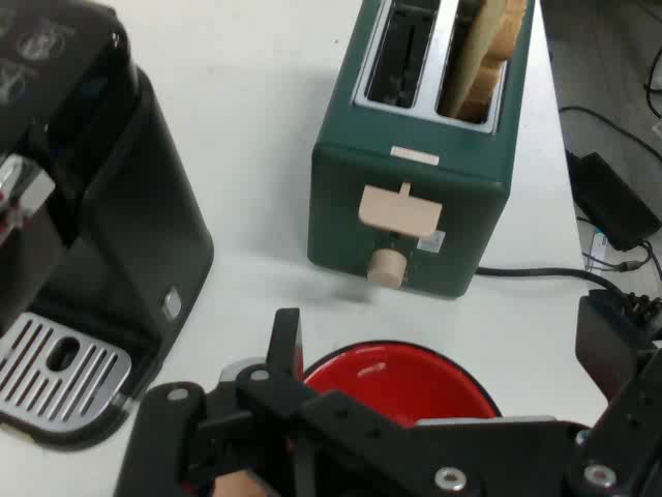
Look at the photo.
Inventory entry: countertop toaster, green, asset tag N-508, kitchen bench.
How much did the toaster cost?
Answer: I can't tell the toaster's price from this photo.
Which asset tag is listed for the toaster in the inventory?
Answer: The toaster's asset tag is N-508.
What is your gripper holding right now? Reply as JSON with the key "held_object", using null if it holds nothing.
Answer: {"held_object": null}
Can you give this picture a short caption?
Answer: Green toaster beside a coffee machine
Is the coffee machine located at (94,228) or the toaster located at (415,185) the nearer one? Tell me briefly.
Answer: Going with the coffee machine.
